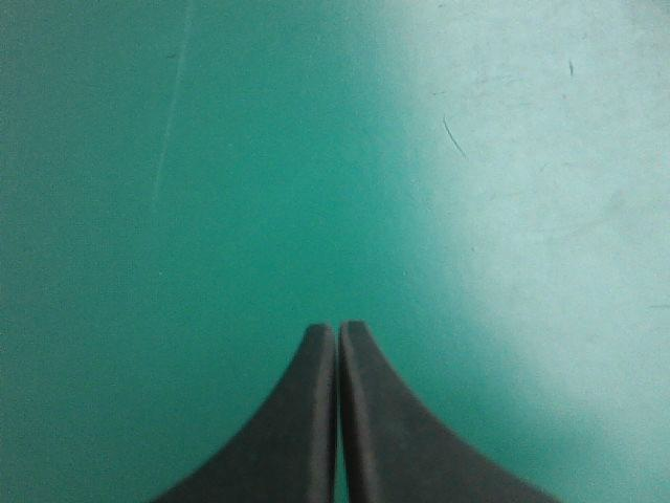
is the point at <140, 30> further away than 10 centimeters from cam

yes

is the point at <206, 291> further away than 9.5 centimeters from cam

yes

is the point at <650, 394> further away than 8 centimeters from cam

yes

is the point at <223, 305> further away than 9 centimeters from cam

yes

